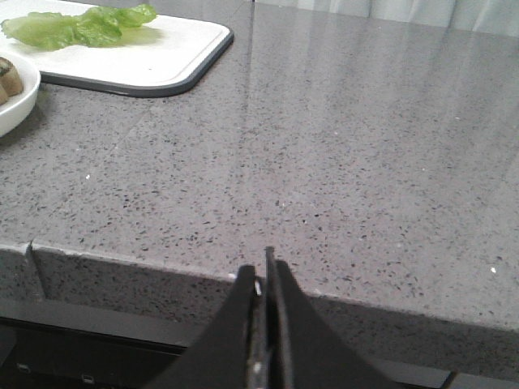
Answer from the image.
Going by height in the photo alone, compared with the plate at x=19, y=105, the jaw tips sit lower.
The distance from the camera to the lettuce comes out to 41.0 centimetres.
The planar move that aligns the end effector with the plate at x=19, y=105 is 15.4 centimetres left and 2.9 centimetres up.
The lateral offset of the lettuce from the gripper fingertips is 17.1 centimetres left.
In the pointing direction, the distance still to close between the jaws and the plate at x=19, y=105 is 15.7 centimetres.
